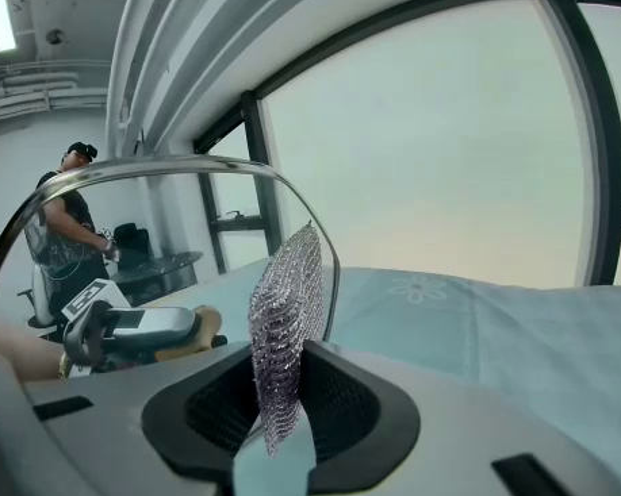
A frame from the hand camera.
Compare point column 321, row 165 with point column 430, row 295: which one is closer to the camera? Tell me briefly.
point column 430, row 295
Is point column 370, row 103 more remote from the camera than point column 383, row 277? (Y/N)
Y
How far is point column 399, row 134 from where the picture was taken? Give it in m. Answer in a sentence.
It's about 0.801 m away.
quick check: point column 246, row 277 or point column 286, row 268 closer to cam? Tell me briefly.
Point column 286, row 268, it seems.
Not the pixel distance, the real one: how far is point column 286, row 268 from point column 430, row 295? Give it in m. Answer in a sentence.
They're about 0.505 m apart.
